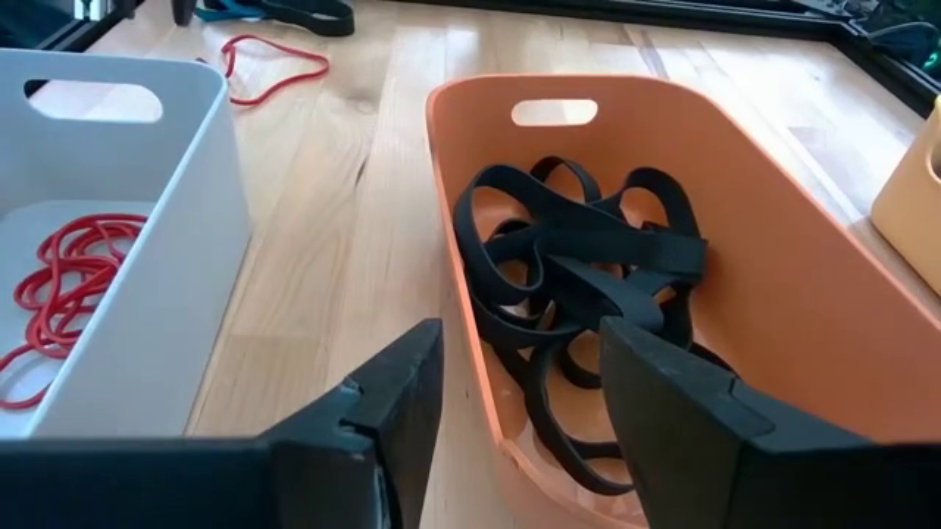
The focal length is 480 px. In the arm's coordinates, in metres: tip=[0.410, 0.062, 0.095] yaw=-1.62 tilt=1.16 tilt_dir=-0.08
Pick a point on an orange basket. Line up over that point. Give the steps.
Orange basket: at (809, 318)
Spot straight below the gripper: (475, 499)
Error right in the image ≈ 0.132 m
Error up in the image ≈ 0.058 m
Image right, in the arm's axes = (cos(yaw), sin(yaw)) = (cos(-1.62), sin(-1.62)) = (-0.049, -0.999)
Image up, in the arm's axes = (-sin(yaw), cos(yaw)) = (0.999, -0.049)
Move = error right × image right + error up × image up = 0.132 × (-0.049, -0.999) + 0.058 × (0.999, -0.049) = (0.051, -0.135) m
New position = tip + move = (0.410, 0.062) + (0.051, -0.135) = (0.461, -0.073) m
Length of the move = √(0.051² + (-0.135)²) = 0.144 m
Lined up before the move (within 0.02 m)? 0.144 ≥ 0.02, so no
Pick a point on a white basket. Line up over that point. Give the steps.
White basket: at (83, 166)
Spot straight below the gripper: (475, 499)
Error right in the image ≈ -0.202 m
Error up in the image ≈ 0.139 m
Image right, in the arm's axes = (cos(yaw), sin(yaw)) = (cos(-1.62), sin(-1.62)) = (-0.049, -0.999)
Image up, in the arm's axes = (-sin(yaw), cos(yaw)) = (0.999, -0.049)
Move = error right × image right + error up × image up = -0.202 × (-0.049, -0.999) + 0.139 × (0.999, -0.049) = (0.149, 0.195) m
New position = tip + move = (0.410, 0.062) + (0.149, 0.195) = (0.559, 0.257) m
Length of the move = √(0.149² + 0.195²) = 0.245 m
Lined up before the move (within 0.02 m)? 0.245 ≥ 0.02, so no
